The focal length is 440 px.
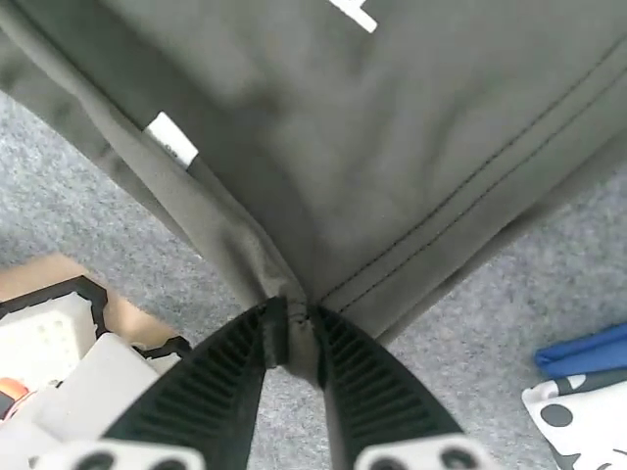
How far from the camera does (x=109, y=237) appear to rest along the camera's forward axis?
194 mm

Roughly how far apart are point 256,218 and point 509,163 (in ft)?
0.290

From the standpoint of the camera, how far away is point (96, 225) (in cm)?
19.2

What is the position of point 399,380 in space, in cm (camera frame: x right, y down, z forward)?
(1.7, 3.2, 9.6)

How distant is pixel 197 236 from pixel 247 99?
0.053 meters

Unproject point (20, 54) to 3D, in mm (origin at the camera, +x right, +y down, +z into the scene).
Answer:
(-103, -61, 149)

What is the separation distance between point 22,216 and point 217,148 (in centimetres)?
10.7

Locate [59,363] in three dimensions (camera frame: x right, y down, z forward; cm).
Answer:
(-12.7, 6.2, 21.4)

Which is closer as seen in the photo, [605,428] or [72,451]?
[72,451]

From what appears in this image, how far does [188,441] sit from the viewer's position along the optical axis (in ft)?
0.259

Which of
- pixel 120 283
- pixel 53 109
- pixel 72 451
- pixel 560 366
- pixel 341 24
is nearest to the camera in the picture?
pixel 72 451

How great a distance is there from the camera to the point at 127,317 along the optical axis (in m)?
0.216

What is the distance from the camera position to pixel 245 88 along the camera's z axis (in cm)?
14.5

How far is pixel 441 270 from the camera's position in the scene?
0.156 meters

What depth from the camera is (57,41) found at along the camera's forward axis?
0.144 m

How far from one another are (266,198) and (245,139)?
0.022 meters

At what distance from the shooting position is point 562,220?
16.4cm

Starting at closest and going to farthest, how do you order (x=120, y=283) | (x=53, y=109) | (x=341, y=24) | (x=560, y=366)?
(x=341, y=24) → (x=53, y=109) → (x=560, y=366) → (x=120, y=283)

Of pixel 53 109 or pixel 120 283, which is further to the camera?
pixel 120 283

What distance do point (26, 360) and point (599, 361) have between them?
0.258m

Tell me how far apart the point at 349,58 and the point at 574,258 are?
0.114 metres

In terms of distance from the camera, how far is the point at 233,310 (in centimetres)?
20.4

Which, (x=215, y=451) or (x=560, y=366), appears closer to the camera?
(x=215, y=451)
